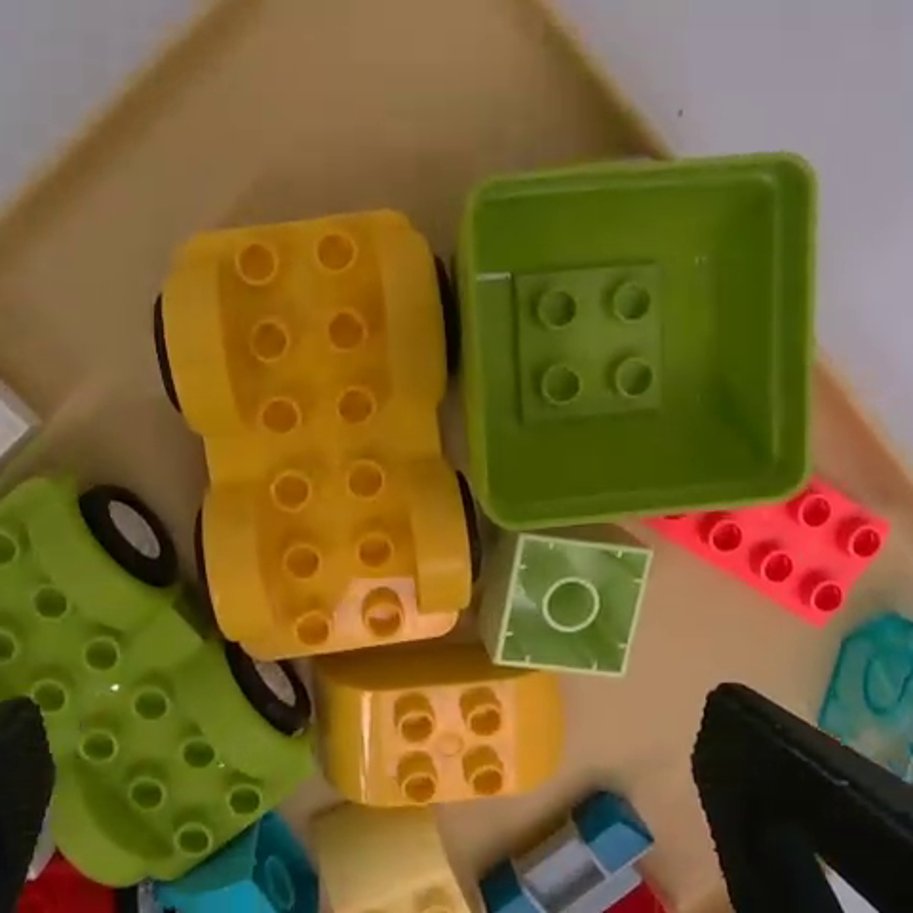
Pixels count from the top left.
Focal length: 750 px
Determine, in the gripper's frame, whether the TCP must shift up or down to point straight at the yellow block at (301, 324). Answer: To aim directly at the yellow block at (301, 324), the end effector must shift, in its own frame, up.
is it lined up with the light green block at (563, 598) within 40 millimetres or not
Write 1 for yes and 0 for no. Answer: 0
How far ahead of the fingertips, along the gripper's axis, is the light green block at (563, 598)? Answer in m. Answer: Close to 0.074 metres.
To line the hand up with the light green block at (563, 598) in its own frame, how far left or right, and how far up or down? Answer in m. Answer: Shift 0.045 metres to the right and 0.033 metres down.
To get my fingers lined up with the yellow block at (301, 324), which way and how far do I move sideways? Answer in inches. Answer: Around 0.6 inches to the left.
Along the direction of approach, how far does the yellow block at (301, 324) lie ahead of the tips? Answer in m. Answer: It's 0.085 metres.
